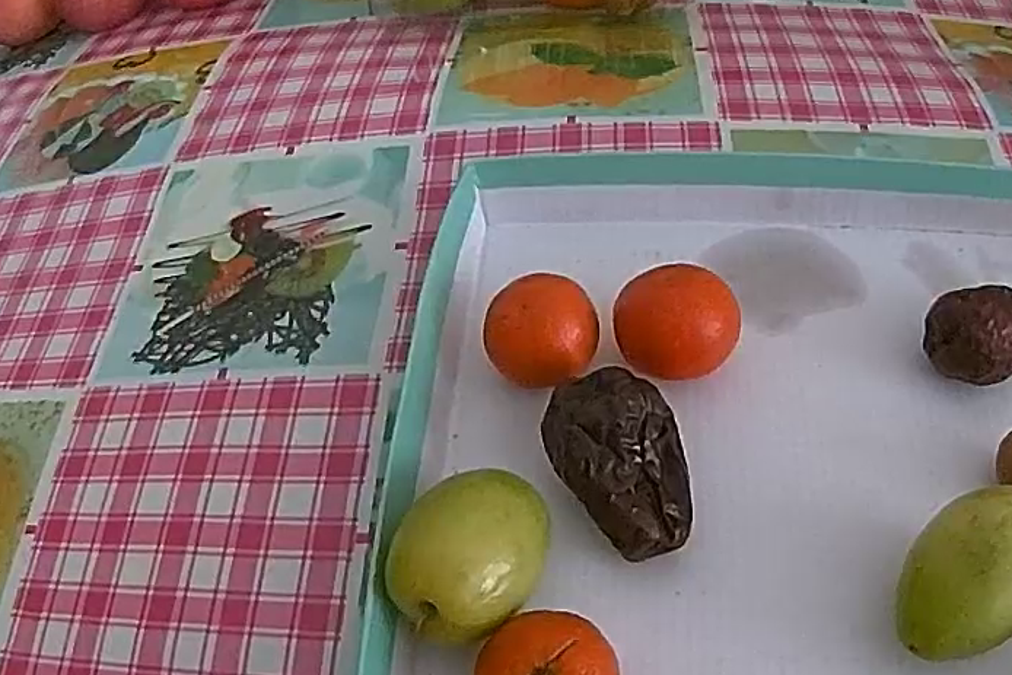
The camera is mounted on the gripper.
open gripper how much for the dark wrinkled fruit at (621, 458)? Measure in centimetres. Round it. Close to 3 centimetres.
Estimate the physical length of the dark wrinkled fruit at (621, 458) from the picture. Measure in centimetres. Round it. Looks like 5 centimetres.
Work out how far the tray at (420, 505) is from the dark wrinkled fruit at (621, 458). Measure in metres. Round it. About 0.05 metres, straight-line.
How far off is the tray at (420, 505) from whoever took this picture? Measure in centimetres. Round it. The tray at (420, 505) sits about 23 centimetres away.
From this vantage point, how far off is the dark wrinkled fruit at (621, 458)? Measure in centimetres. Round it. Its depth is about 24 centimetres.
